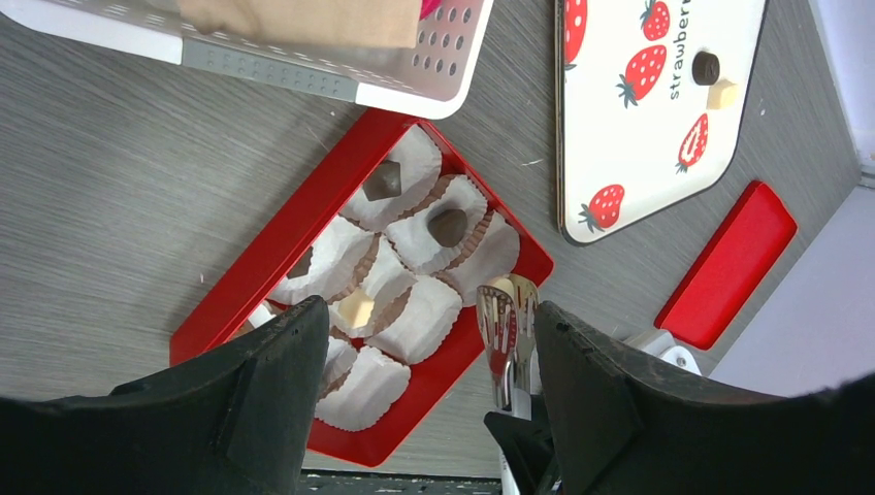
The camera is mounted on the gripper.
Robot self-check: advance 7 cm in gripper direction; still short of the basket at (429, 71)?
yes
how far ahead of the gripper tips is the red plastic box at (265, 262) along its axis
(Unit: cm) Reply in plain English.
Close to 9.9 cm.
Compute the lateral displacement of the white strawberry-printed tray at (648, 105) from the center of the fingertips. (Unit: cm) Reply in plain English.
21.4 cm right, more or less.
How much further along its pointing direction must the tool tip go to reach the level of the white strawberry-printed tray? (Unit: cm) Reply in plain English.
Estimated 31.4 cm.
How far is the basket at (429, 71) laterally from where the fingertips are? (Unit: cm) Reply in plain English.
Something like 0.2 cm left.
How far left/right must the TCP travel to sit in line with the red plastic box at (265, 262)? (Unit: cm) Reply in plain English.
Estimate: 11.0 cm left.
